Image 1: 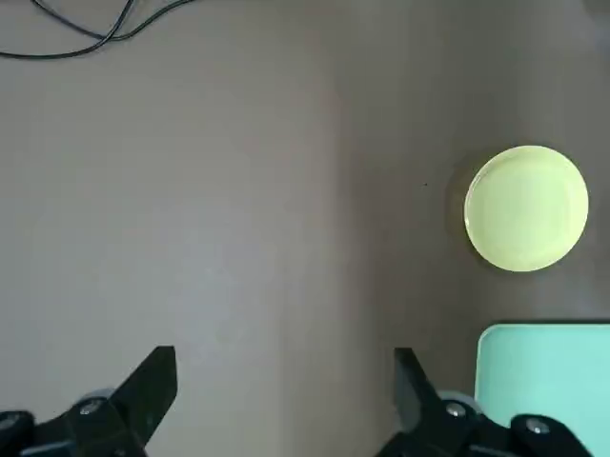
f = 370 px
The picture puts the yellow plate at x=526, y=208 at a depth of 555 mm.
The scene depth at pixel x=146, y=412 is 116 mm.
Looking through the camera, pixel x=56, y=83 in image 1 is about 524 mm away.
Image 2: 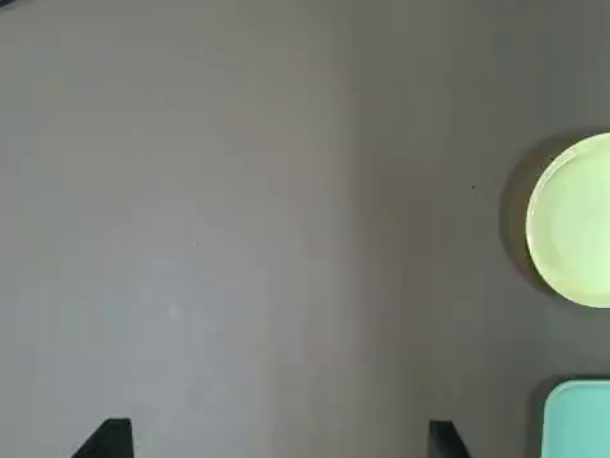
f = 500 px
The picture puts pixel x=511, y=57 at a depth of 537 mm.
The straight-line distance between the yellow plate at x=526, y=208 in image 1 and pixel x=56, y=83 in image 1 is 713 mm.
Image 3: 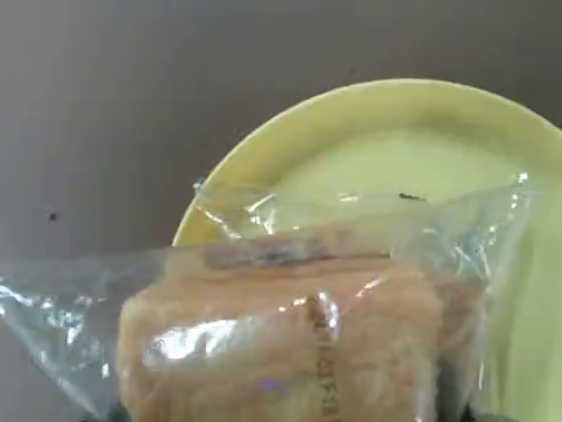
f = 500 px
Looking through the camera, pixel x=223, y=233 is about 201 mm away.
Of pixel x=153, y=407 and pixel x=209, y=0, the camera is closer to pixel x=153, y=407.
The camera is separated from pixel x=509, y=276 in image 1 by 569 mm.
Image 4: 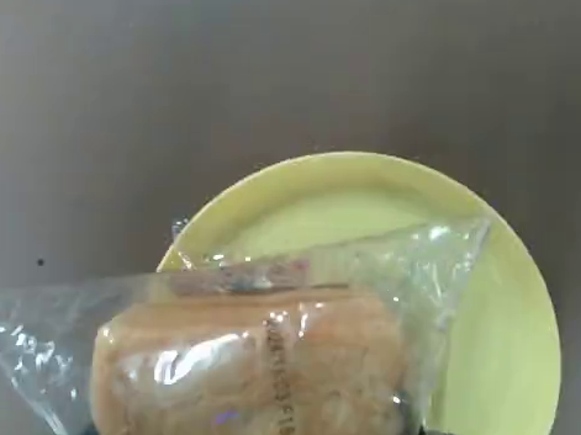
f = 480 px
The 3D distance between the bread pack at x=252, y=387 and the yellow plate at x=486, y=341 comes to 146 mm.
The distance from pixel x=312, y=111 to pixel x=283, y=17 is 48 mm.
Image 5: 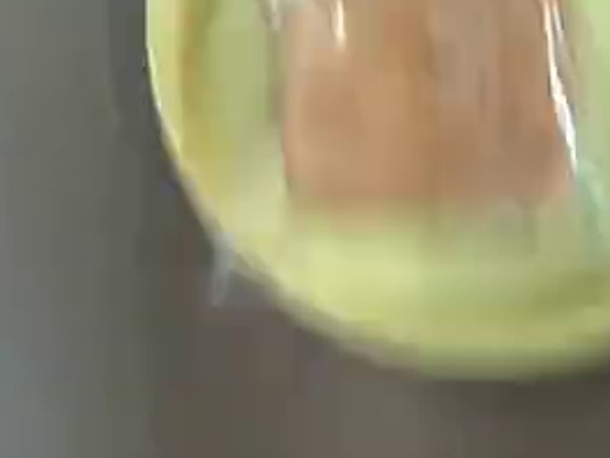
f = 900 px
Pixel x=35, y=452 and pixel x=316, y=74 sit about 147 mm from each other.
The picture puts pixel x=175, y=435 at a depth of 278 mm.
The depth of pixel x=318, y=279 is 259 mm.
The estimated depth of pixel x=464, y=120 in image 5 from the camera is 252 mm.
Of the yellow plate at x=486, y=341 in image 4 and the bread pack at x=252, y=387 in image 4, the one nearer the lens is the bread pack.
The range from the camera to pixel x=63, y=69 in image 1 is 522 mm.
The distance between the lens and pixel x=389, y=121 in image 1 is 540 mm.
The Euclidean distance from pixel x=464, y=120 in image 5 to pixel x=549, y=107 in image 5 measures 24 mm.
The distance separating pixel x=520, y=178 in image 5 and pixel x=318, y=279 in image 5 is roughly 65 mm.
